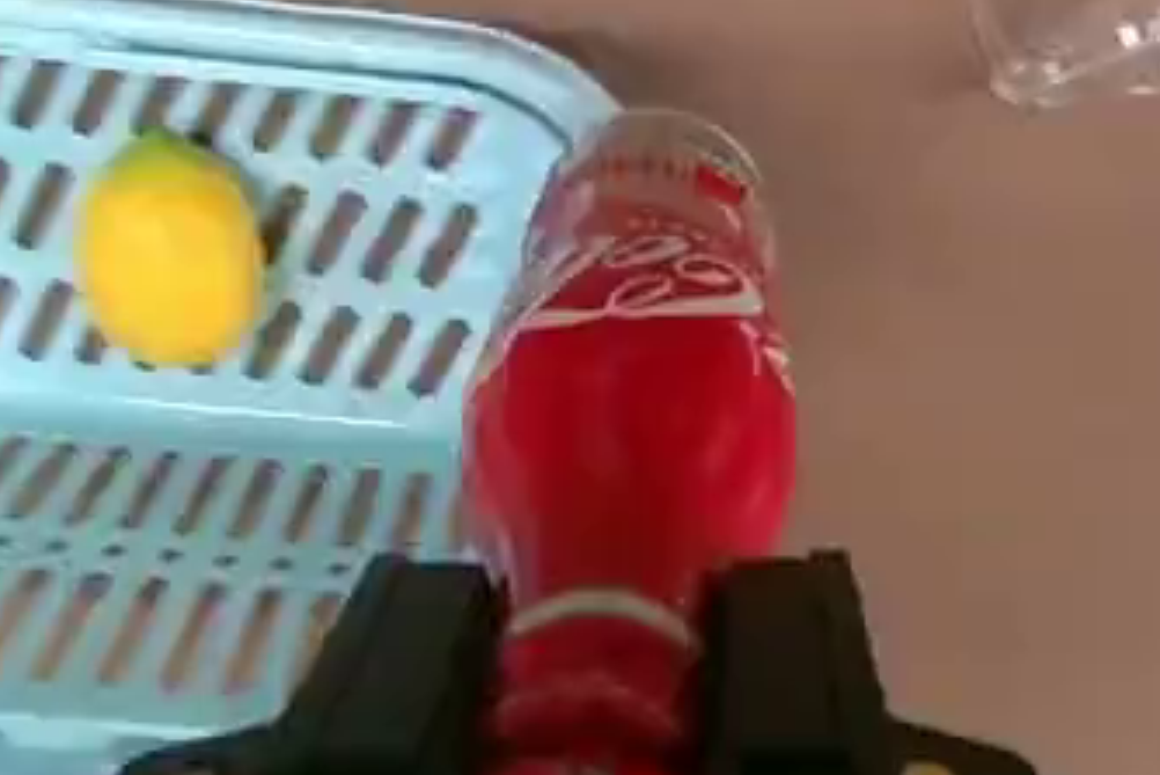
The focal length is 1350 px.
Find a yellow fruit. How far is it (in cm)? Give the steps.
Location: (171, 265)
Opposite edges: (170, 137), (170, 363)
Span in pixels = 363 - 137 = 226 px
True span ~ 7.9 cm
Depth = focal length * true span / span in pixels = 1350 * 7.9 / 226 = 47.2 cm
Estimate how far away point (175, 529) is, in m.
0.471
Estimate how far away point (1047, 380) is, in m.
0.546
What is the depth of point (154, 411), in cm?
52.9
